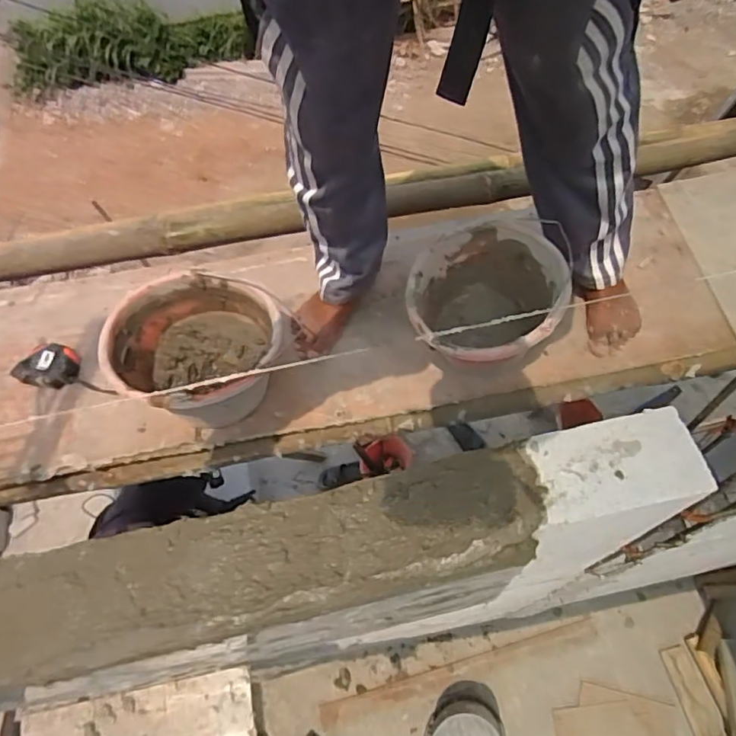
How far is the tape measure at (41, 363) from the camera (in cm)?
94.1
